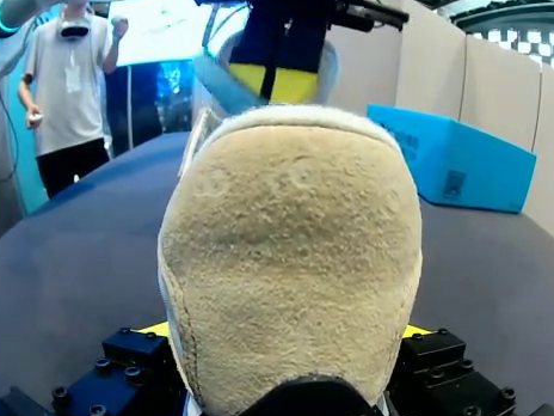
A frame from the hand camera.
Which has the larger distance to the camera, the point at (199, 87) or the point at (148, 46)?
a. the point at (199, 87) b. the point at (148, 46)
a
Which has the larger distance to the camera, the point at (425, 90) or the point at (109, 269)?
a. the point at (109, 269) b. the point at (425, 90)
b
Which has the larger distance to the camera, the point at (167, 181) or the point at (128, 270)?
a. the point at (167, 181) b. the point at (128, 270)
a
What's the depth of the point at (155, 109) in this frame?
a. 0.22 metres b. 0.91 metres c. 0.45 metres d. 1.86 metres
d
